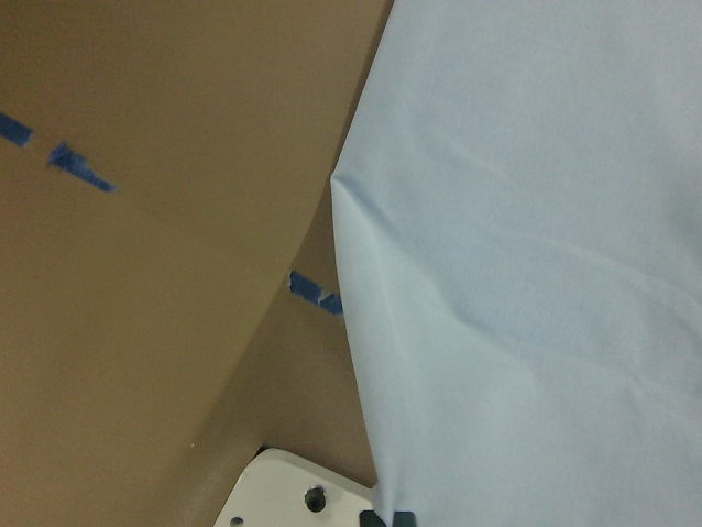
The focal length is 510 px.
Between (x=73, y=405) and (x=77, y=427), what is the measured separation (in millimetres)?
11

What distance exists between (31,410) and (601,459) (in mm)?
256

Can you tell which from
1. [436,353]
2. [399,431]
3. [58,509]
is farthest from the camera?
[58,509]

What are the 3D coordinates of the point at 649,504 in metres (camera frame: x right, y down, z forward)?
(0.116, 0.093, 0.196)

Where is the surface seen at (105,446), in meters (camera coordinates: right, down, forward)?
(-0.120, 0.089, 0.250)

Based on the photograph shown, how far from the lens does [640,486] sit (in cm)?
19.5

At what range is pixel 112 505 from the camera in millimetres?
250

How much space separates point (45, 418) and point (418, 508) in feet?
0.626

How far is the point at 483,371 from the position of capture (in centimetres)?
18.7

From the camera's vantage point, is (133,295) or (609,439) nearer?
(609,439)

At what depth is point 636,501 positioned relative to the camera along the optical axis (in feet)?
0.643

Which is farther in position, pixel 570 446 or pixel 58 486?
pixel 58 486

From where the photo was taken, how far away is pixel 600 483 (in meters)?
0.192

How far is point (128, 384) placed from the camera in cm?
25.1

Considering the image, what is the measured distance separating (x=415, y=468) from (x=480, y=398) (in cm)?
3.9

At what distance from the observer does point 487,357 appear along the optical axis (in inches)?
7.45

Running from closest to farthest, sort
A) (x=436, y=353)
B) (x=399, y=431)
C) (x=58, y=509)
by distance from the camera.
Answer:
(x=399, y=431)
(x=436, y=353)
(x=58, y=509)

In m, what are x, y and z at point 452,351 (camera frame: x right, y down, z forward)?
(0.037, 0.032, 0.184)

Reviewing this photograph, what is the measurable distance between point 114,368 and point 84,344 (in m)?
0.019

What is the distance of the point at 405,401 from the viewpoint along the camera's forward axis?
164mm

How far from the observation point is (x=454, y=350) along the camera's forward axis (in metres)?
0.184

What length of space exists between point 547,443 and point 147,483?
0.616 feet
